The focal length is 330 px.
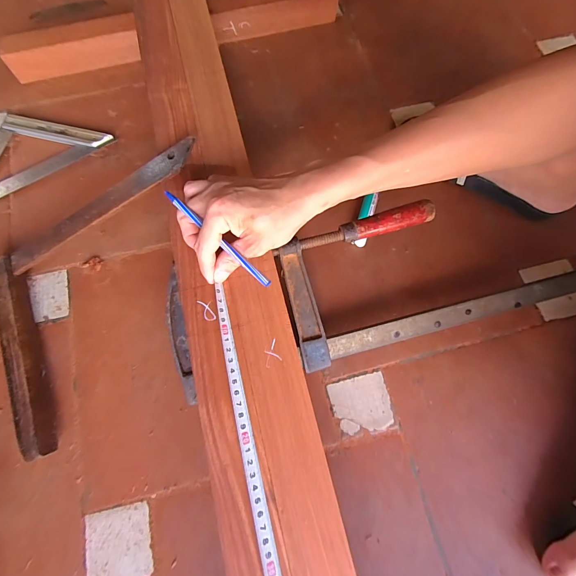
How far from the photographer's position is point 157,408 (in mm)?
398

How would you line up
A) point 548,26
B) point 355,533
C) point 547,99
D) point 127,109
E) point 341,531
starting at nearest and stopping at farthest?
1. point 547,99
2. point 341,531
3. point 355,533
4. point 127,109
5. point 548,26

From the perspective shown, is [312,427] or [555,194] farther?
[555,194]

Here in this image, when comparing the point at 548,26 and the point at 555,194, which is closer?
the point at 555,194

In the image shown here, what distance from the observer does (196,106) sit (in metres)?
0.393

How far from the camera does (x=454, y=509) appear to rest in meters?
0.398

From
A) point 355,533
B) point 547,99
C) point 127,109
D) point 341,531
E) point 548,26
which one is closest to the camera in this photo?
point 547,99

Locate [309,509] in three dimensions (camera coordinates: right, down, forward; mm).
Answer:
(17, 192, 301)

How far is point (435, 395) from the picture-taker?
0.431 m

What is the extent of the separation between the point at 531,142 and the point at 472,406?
31.5cm

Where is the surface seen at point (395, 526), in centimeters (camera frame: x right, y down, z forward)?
(11.6, 26.2, 39.1)

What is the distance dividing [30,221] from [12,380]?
225 mm

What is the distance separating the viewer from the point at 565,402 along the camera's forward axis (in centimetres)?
44.2

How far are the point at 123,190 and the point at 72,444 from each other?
30.7 cm

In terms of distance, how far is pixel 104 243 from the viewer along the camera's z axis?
0.446 metres

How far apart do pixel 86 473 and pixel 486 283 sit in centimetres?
55.4

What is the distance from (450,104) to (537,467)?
41.9 centimetres

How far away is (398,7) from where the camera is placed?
603 millimetres

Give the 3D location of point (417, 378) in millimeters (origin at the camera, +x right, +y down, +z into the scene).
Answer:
(160, 111, 431)

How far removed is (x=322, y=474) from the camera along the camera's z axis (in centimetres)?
30.9

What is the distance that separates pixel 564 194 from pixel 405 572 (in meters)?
0.489

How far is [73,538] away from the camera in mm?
361

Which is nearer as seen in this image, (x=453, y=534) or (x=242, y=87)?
(x=453, y=534)
